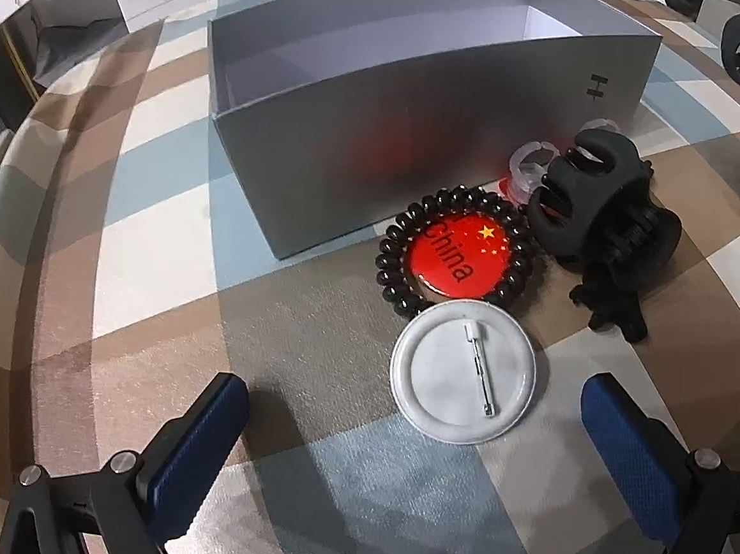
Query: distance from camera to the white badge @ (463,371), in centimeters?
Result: Approximately 10.9 centimetres.
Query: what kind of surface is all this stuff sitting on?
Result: A checked tablecloth.
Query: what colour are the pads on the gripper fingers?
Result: The gripper pads are blue.
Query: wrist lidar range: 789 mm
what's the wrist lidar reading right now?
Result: The wrist lidar reads 789 mm.
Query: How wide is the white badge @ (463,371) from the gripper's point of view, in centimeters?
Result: Approximately 4.3 centimetres.
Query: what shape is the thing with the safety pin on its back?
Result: It is round.
